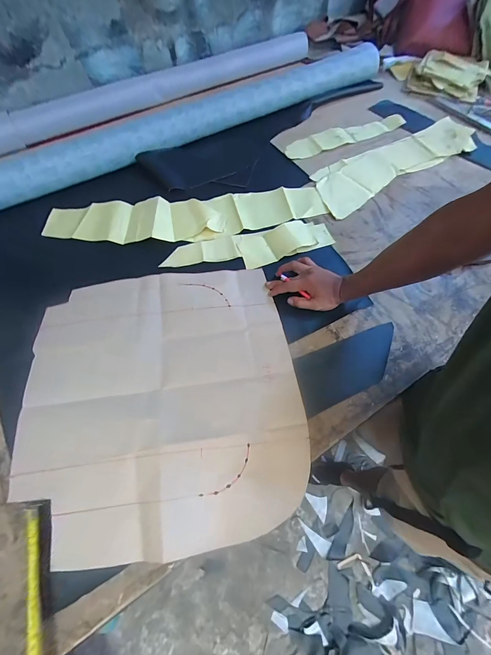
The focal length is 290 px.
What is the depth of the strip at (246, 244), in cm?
68.2
